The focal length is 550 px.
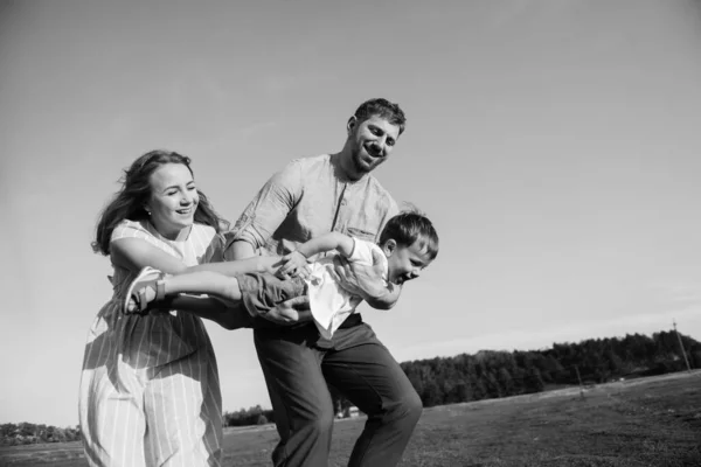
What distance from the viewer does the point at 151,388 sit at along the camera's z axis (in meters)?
3.22

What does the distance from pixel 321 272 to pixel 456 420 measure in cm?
1818

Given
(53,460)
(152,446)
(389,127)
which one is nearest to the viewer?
(152,446)

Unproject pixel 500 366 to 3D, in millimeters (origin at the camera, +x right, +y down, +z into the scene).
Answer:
(19772, 17464, 72875)

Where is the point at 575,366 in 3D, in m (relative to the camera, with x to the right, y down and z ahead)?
(29.29, 17.27, 72.06)

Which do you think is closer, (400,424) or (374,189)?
(400,424)

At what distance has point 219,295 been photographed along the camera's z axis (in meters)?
2.81

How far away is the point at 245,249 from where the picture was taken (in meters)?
3.21

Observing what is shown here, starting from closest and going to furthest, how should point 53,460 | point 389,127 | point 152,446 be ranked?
point 152,446, point 389,127, point 53,460

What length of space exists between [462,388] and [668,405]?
196ft

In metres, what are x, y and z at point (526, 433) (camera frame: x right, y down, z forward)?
(3.81, 4.34, 11.99)

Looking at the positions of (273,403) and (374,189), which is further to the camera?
(374,189)

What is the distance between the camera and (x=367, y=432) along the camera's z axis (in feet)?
11.0

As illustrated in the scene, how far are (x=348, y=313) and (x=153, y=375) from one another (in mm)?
1205

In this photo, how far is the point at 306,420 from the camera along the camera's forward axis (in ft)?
9.49

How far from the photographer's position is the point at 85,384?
324 centimetres

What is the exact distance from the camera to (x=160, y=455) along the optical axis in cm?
308

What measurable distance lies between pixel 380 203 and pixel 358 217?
0.23 metres

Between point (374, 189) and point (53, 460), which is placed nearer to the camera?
point (374, 189)

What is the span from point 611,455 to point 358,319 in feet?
17.4

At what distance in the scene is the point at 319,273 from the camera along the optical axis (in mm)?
3195

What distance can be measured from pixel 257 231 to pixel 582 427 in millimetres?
10328

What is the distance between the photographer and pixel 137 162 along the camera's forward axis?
358 centimetres
